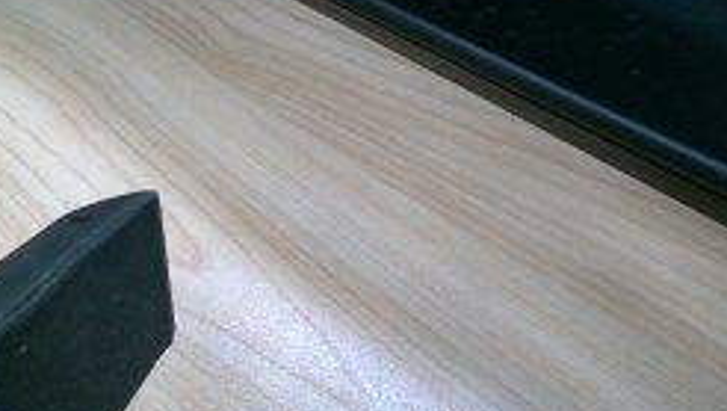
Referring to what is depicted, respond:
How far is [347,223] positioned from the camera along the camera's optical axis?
202 millimetres

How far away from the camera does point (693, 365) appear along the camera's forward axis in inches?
6.81

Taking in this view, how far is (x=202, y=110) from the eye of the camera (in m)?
0.234

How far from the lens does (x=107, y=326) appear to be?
0.081m

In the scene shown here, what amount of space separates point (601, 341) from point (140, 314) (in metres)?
0.133

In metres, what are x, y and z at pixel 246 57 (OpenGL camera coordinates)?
(-0.045, 0.059, -0.255)

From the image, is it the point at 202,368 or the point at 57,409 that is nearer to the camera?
the point at 57,409

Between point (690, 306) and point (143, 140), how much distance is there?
0.599 ft

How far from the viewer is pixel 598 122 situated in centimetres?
22.0

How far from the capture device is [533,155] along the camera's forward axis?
225mm

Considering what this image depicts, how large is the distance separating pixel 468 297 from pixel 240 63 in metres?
0.131

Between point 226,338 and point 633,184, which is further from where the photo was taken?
point 633,184

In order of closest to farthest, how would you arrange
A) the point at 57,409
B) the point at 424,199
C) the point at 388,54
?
the point at 57,409 < the point at 424,199 < the point at 388,54

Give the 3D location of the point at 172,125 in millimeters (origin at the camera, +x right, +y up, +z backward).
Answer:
(-65, 28, -228)

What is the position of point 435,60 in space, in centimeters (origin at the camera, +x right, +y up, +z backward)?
(3.0, 5.9, -25.9)

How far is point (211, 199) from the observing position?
0.206 m

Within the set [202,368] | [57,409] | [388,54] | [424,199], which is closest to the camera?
[57,409]

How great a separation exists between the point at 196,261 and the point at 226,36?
0.112m

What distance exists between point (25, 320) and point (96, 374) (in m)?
0.016

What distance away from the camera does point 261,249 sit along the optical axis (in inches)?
7.66

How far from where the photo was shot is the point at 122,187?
0.685ft

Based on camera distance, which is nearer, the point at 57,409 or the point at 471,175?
the point at 57,409

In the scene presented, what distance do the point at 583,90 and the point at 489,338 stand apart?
10.2 cm
